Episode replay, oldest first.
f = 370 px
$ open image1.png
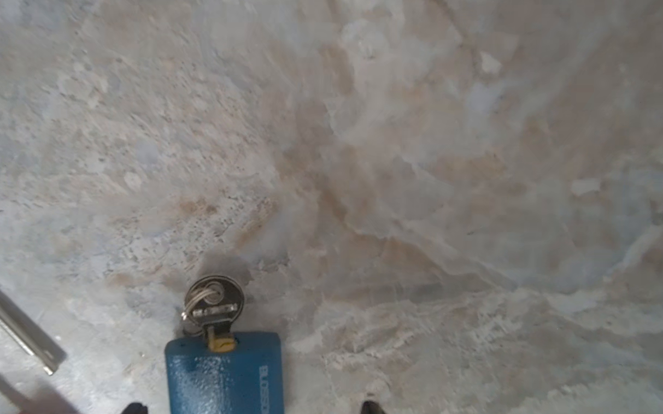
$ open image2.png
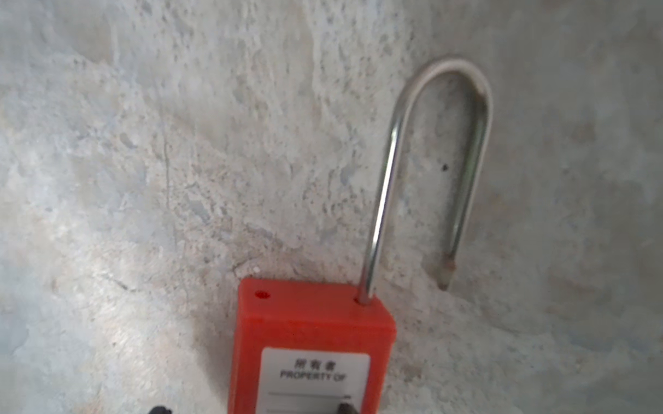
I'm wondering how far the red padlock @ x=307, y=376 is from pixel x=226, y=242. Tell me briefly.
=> My estimate is 0.039 meters.
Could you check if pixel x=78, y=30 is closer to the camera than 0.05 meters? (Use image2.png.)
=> no
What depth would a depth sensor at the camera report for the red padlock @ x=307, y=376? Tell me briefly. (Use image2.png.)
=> The camera is 0.092 meters from the red padlock @ x=307, y=376.
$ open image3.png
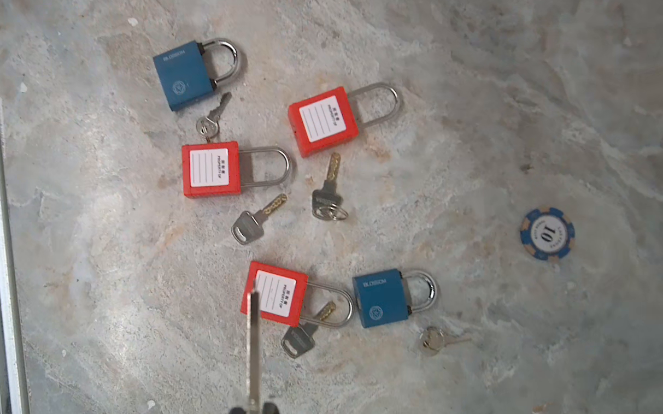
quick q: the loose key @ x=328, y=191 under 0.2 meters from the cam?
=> no
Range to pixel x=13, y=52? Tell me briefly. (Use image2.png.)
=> I'd say 0.073 meters.
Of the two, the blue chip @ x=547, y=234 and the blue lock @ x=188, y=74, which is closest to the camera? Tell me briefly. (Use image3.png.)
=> The blue lock is closer to the camera.
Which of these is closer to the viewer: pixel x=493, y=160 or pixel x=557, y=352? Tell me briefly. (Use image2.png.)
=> Pretty sure it's pixel x=493, y=160.
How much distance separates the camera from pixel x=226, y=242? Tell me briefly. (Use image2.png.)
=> Looks like 0.099 meters.
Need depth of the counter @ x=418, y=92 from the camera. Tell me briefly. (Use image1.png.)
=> It's 0.133 meters away.
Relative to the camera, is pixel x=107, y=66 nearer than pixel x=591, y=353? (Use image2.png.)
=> yes
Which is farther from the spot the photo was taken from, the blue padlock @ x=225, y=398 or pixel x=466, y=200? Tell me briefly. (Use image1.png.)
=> Pixel x=466, y=200 lies farther out.
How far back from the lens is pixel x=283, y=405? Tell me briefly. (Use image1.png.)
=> 0.118 meters, roughly.
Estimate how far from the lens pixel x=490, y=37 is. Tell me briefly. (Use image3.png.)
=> It's roughly 0.353 meters from the lens.
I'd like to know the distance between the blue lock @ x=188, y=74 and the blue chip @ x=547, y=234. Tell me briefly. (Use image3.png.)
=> approx 0.311 meters
